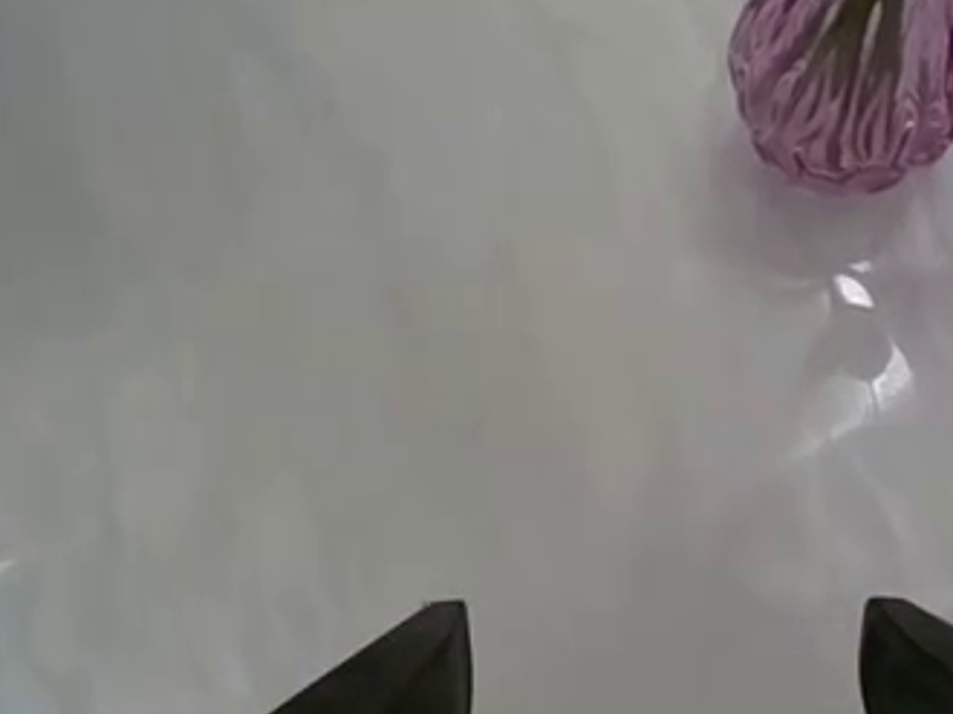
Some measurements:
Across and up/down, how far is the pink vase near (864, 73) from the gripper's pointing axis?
2.1 in right, 2.7 in up
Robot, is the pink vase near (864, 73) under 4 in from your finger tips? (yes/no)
no
